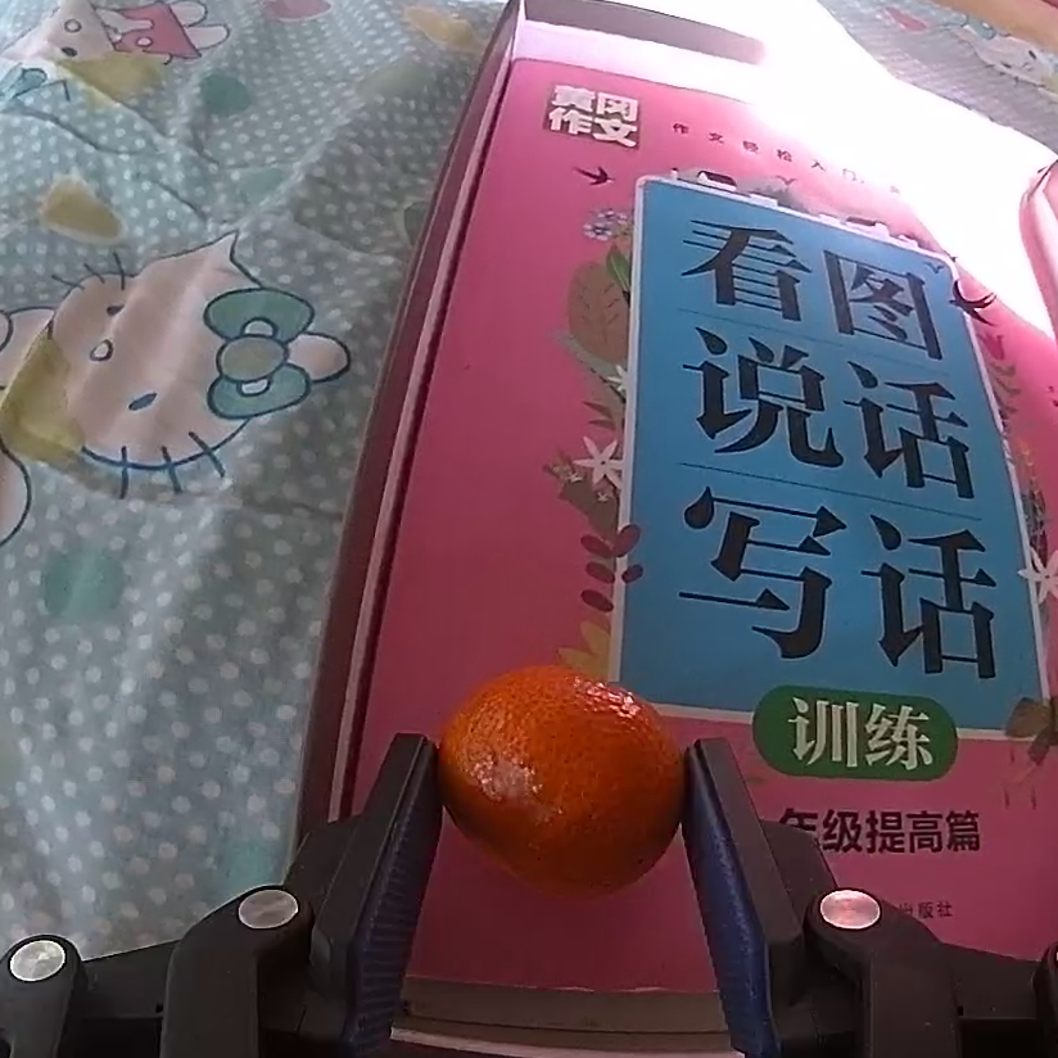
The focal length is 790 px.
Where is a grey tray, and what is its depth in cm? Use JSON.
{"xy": [379, 473], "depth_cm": 14.9}
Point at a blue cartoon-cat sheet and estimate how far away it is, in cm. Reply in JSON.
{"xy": [7, 444], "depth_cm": 14.9}
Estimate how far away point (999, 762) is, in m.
0.164
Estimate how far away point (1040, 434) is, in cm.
21.2
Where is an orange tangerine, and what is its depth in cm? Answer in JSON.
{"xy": [560, 776], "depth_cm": 10.5}
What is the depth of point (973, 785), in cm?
16.1
